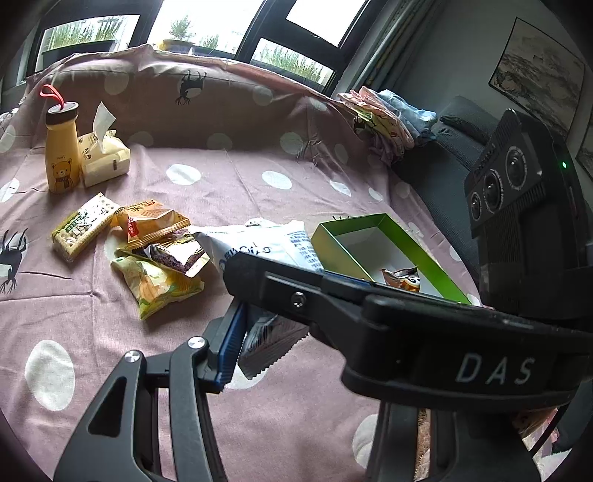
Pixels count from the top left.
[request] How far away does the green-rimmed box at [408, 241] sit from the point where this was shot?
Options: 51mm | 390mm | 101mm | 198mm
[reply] 390mm
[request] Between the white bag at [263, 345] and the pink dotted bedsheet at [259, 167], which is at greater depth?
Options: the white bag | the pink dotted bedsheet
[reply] the pink dotted bedsheet
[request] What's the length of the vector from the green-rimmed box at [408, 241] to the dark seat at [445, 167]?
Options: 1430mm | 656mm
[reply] 656mm
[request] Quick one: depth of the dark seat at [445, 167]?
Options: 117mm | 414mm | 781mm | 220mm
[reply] 781mm
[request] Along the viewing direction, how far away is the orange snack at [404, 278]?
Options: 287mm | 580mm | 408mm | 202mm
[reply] 287mm
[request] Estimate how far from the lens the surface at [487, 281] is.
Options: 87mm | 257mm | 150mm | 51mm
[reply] 87mm
